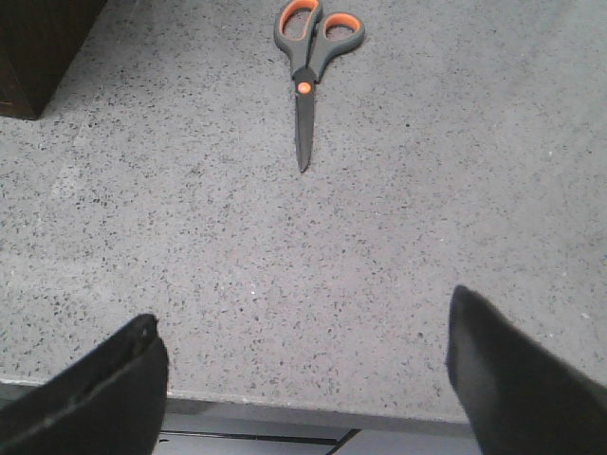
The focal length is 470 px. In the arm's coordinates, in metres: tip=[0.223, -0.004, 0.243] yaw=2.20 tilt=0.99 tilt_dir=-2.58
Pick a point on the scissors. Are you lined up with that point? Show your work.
Scissors: pixel (308, 66)
Going straight down, the gripper lands at: (283, 450)
Error right in the image ≈ 0.015 m
Error up in the image ≈ 0.281 m
Image right, in the arm's axes = (cos(yaw), sin(yaw)) = (cos(2.20), sin(2.20)) = (-0.589, 0.808)
Image up, in the arm's axes = (-sin(yaw), cos(yaw)) = (-0.808, -0.589)
Move = error right × image right + error up × image up = 0.015 × (-0.589, 0.808) + 0.281 × (-0.808, -0.589) = (-0.236, -0.153) m
Target = tip + move = (0.223, -0.004) + (-0.236, -0.153) = (-0.013, -0.157) m
Length of the move = √((-0.236)² + (-0.153)²) = 0.281 m
Lined up (within 0.02 m)? 0.281 ≥ 0.02, so no
